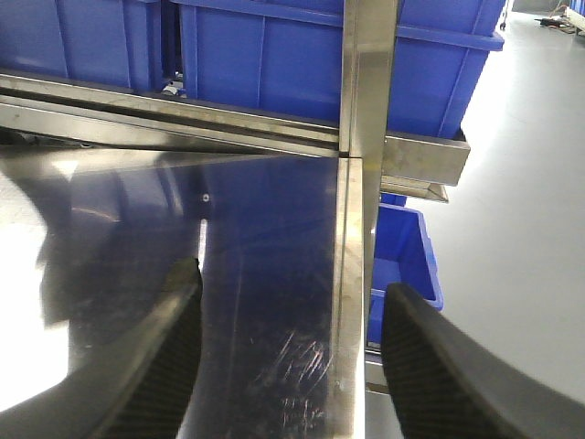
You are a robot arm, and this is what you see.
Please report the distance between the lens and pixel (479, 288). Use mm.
1490 mm or so.

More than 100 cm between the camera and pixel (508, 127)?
yes

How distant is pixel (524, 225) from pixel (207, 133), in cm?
roughly 147.2 cm

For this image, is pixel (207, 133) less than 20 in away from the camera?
no

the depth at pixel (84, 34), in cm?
It's roughly 68.6 cm from the lens.

